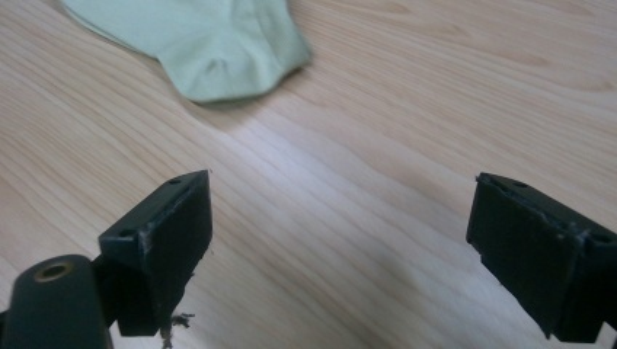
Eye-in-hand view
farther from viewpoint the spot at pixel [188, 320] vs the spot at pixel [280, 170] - The spot at pixel [280, 170]
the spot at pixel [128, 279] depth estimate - 63 millimetres
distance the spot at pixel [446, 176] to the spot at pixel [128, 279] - 129 millimetres
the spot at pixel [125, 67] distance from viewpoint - 181 millimetres
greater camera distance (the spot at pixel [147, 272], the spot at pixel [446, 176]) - The spot at pixel [446, 176]
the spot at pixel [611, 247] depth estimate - 59 millimetres
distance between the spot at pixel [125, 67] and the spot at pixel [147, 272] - 160 millimetres
